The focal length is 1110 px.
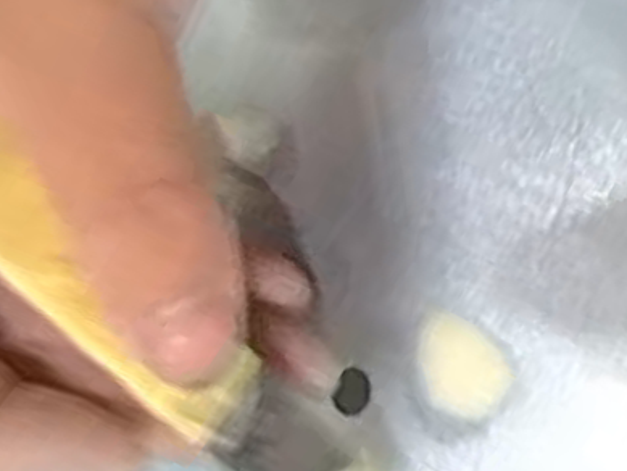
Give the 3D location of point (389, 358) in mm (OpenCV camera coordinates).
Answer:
(14, 23, 216)

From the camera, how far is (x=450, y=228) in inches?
8.37

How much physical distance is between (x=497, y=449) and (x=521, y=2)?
0.083 meters

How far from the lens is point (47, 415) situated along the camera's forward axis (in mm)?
173

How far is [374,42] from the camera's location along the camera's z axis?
232 mm

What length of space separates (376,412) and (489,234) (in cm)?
4.0

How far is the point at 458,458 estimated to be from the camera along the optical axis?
0.203m

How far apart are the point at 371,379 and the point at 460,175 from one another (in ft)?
0.140

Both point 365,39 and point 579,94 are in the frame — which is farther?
point 365,39

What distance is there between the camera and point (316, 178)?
234 mm

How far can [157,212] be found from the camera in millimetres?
161

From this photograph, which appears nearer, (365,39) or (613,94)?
(613,94)

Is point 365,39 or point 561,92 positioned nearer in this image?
point 561,92

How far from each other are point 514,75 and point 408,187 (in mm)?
30

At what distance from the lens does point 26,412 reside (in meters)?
0.172

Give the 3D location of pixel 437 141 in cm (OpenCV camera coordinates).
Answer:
(2.4, -1.8, 21.7)

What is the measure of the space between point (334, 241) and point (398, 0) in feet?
0.170

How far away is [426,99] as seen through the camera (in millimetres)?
221

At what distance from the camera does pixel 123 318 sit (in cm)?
16.8

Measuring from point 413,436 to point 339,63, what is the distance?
0.079 metres

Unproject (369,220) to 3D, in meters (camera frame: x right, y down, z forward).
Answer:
(0.011, -0.003, 0.224)
